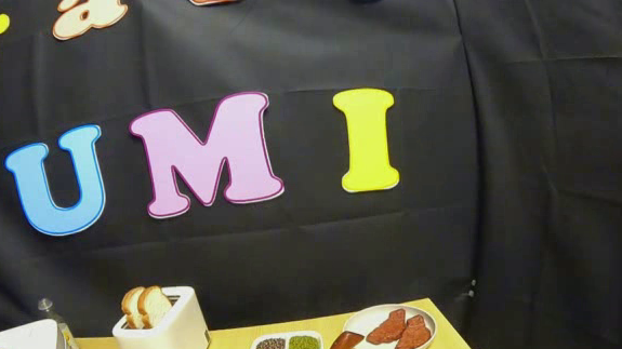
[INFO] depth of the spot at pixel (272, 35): 34.7in.
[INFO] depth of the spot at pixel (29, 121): 30.1in.
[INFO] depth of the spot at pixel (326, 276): 35.7in.
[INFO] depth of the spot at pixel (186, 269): 33.7in.
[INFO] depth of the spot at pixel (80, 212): 31.5in.
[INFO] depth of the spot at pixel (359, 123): 35.9in.
